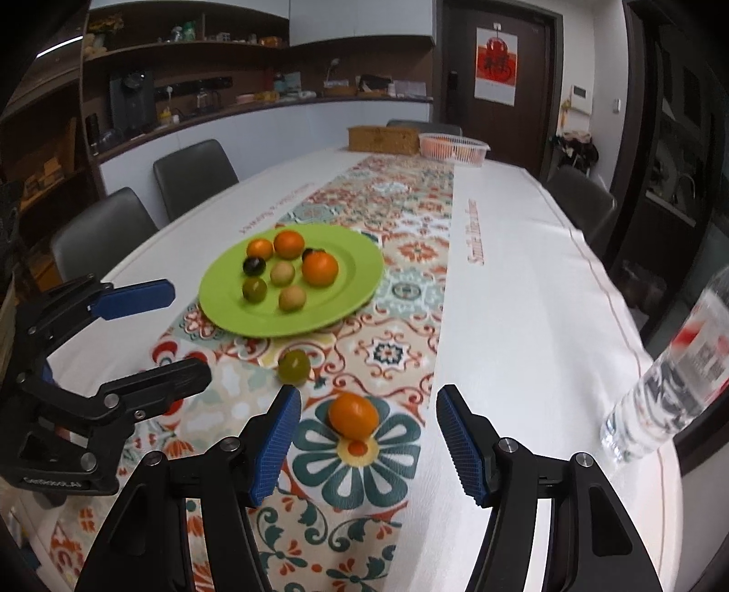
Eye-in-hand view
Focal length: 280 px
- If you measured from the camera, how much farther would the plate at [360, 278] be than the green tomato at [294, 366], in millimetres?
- 92 mm
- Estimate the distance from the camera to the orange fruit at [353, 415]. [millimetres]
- 175 mm
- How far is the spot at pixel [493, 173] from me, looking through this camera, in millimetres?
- 765 mm
